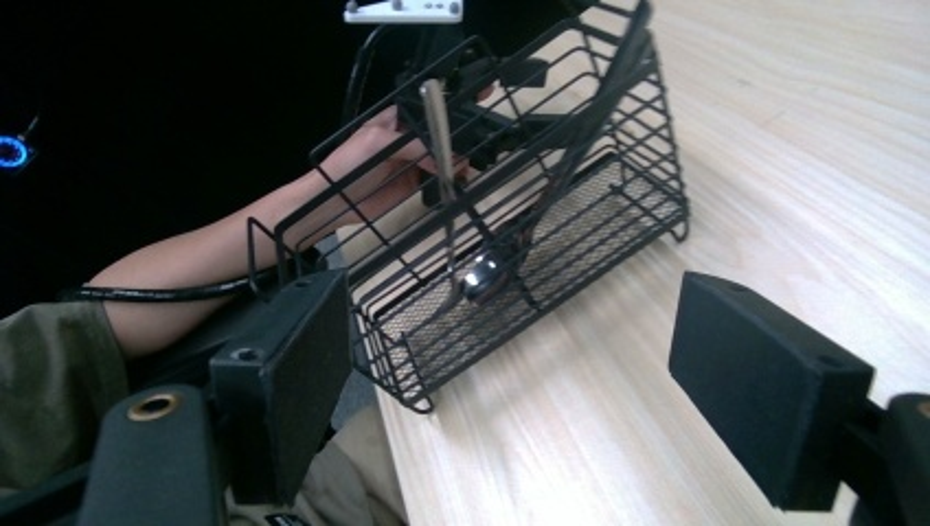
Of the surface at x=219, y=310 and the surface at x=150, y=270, the surface at x=150, y=270 is higher.
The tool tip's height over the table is 17.0 centimetres.
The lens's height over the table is 25.5 centimetres.
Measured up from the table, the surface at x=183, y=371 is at 3.0 centimetres.
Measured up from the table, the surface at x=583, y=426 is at 0.0 centimetres.
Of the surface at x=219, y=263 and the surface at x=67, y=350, the surface at x=219, y=263 is lower.
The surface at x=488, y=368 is 0.0 centimetres above the table.
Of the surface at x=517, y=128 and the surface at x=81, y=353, the surface at x=517, y=128 is lower.
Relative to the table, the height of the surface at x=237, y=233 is 8.9 centimetres.
